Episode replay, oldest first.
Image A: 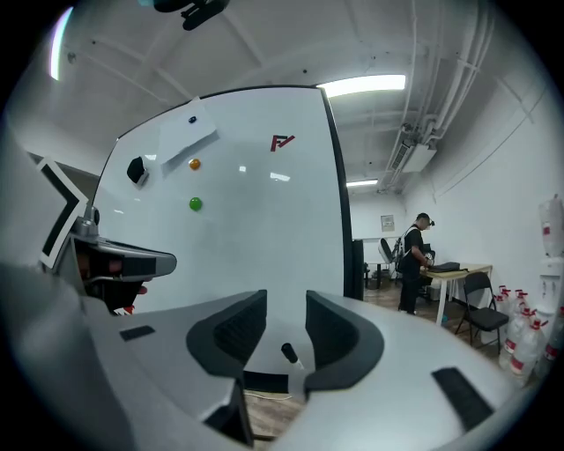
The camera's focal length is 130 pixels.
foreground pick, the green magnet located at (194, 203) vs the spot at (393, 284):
The green magnet located at (194, 203).
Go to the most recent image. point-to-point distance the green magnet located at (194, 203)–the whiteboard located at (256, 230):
0.164 m.
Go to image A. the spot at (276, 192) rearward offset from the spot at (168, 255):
0.139 m.
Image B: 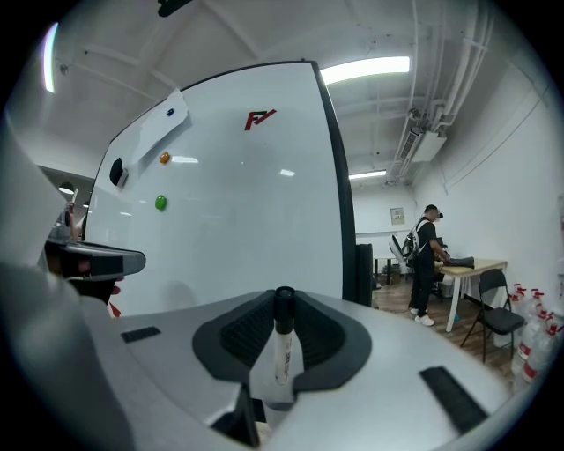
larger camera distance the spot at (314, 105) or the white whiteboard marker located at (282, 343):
The spot at (314, 105).
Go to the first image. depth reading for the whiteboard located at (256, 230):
0.268 m.
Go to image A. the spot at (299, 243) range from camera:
0.262 m.
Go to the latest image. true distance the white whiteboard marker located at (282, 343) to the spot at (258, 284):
0.086 m.
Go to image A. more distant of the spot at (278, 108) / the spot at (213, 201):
The spot at (278, 108).
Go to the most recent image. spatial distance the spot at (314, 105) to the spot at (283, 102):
0.067 m.
